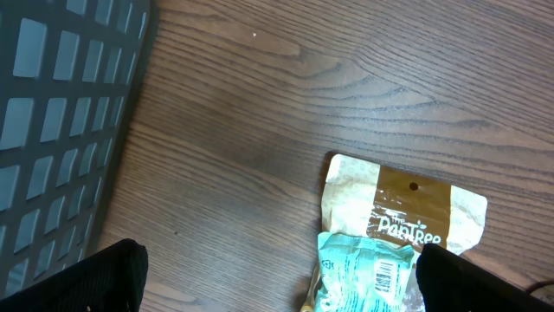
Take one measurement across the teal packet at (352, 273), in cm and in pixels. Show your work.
True size ≈ 7.3 cm
Edges: (321, 272), (408, 276)
Apparent size = √((408 - 321)² + (276 - 272)²) = 87 px
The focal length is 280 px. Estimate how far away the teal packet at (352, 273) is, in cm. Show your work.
Distance = focal length · true size / apparent size = 280 · 7.3 / 87 = 23.5 cm
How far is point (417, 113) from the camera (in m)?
0.258
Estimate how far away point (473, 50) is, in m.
0.246
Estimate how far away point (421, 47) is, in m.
0.248
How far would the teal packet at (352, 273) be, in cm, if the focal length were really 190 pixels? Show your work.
Distance = focal length · true size / apparent size = 190 · 7.3 / 87 = 15.9 cm
